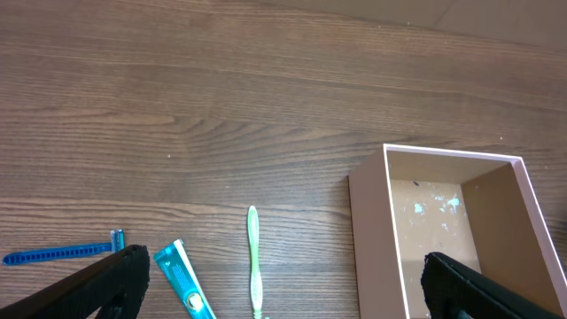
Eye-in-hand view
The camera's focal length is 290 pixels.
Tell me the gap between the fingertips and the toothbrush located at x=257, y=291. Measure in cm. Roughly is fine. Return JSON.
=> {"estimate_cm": 26}
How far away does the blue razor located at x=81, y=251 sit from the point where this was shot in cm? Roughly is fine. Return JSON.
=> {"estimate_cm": 31}
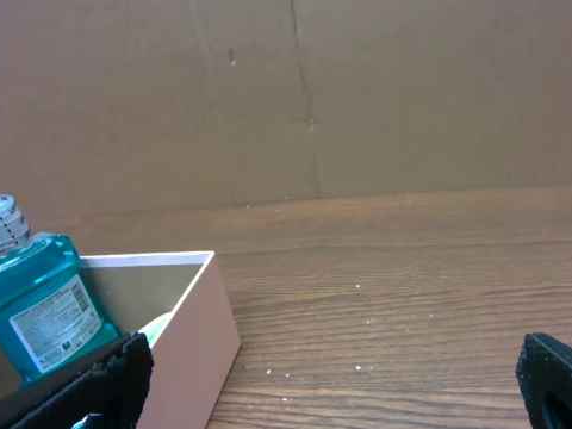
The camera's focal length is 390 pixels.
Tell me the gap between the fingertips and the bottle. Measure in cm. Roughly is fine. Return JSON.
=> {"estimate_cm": 29}
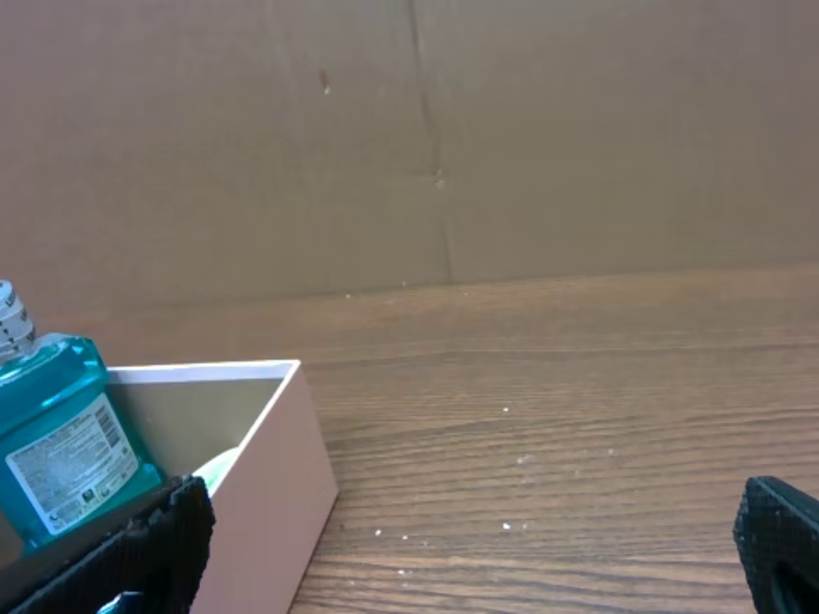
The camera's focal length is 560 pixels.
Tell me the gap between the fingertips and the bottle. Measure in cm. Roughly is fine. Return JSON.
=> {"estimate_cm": 29}
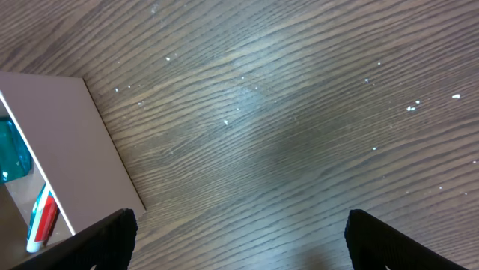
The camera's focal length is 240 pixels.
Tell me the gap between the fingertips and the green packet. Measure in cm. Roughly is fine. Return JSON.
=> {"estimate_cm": 35}
